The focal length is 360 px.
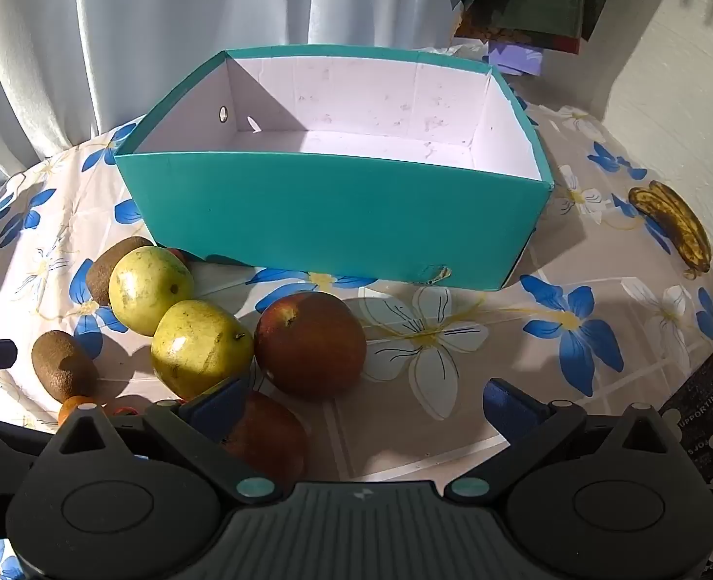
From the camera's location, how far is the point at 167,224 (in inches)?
9.78

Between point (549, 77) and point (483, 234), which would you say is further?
point (549, 77)

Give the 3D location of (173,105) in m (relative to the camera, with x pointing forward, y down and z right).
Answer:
(0.257, -0.159, -0.158)

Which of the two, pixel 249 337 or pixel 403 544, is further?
pixel 249 337

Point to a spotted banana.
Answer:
(676, 226)

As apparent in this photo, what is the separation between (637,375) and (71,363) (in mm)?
434

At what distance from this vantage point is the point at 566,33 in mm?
284

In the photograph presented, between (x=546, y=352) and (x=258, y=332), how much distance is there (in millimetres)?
204

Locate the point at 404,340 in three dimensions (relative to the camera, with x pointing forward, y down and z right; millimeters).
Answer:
(250, 35, 33)

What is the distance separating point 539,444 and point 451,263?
19.4 centimetres

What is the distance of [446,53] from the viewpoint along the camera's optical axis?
533 mm

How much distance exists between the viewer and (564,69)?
48.7 centimetres

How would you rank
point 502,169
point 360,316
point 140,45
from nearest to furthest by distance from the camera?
point 360,316 < point 502,169 < point 140,45

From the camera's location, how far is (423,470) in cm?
19.9

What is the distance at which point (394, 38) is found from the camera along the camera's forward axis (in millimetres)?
517

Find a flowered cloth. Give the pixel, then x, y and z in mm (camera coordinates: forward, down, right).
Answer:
(456, 336), at (251, 33, 71)

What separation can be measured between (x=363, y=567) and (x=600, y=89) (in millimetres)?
683

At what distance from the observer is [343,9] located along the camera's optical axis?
44.4cm

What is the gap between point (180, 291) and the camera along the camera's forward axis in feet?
0.737
